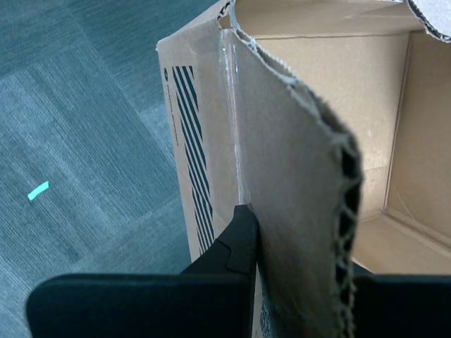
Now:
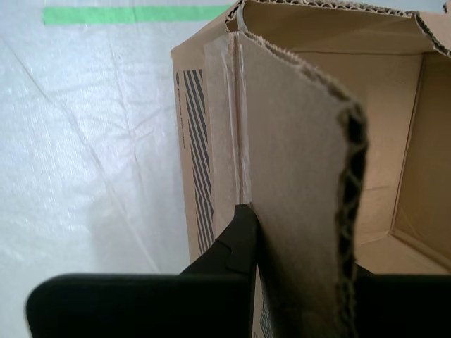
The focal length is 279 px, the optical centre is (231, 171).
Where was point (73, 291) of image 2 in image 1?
on the gripper
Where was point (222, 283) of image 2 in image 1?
on the gripper
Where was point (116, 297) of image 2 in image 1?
on the gripper
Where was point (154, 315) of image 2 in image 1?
on the gripper
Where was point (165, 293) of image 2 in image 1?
on the gripper
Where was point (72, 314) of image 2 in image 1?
on the gripper
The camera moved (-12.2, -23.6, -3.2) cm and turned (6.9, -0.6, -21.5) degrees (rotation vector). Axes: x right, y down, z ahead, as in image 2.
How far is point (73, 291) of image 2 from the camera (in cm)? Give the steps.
Match in image 1: it moves with the camera, so can't triangulate
Estimated depth ≈ 3.4 cm
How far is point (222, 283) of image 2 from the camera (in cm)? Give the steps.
Match in image 1: it moves with the camera, so can't triangulate
Estimated depth ≈ 3.4 cm
